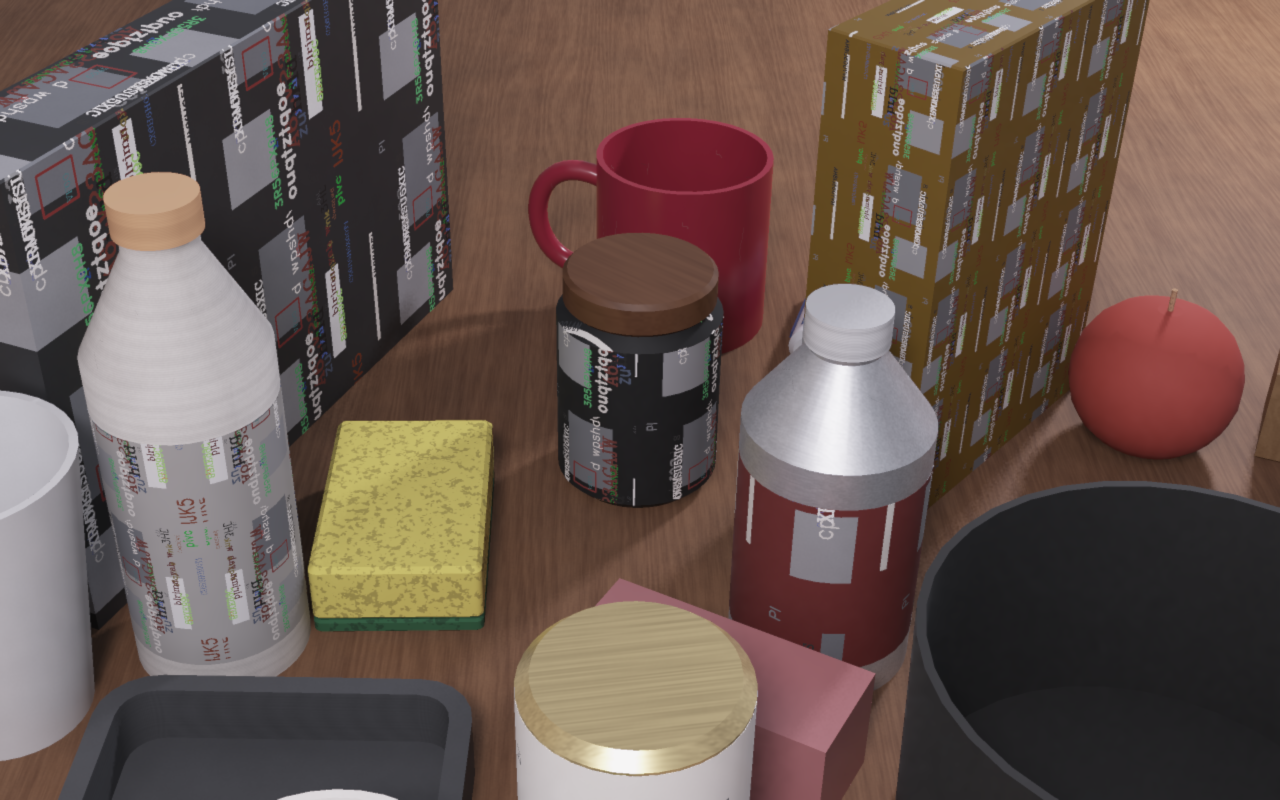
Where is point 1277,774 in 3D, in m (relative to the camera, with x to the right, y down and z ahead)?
(0.223, 0.131, 0.574)

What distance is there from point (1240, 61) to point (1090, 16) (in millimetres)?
553

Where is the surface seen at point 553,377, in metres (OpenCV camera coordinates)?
(-0.041, -0.011, 0.785)

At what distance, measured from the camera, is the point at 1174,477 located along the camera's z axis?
0.726 m

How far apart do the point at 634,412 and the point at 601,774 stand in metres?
0.264

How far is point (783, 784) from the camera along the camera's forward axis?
54.4 cm

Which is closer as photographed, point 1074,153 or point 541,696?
point 541,696

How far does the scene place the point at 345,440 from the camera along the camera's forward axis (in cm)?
68.5

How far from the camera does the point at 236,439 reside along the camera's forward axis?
55.0 cm

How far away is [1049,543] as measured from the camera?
22.38 inches

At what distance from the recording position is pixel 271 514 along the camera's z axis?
0.578 meters

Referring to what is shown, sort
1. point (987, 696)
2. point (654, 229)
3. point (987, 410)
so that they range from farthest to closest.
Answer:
point (654, 229), point (987, 410), point (987, 696)

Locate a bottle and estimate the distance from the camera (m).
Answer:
[192,445], 0.543 m

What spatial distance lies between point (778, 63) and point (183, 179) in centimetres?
64.9

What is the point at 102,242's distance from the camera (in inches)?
22.81

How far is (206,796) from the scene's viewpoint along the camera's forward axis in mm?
559

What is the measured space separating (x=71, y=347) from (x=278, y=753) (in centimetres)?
16.0

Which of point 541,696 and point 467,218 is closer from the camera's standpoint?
point 541,696
